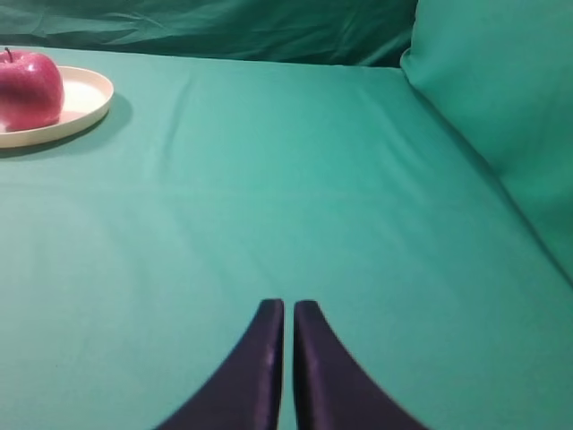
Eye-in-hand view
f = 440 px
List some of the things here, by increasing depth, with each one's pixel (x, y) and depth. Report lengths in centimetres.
1. red apple: [32, 95], 42.9 cm
2. beige plate: [89, 94], 53.0 cm

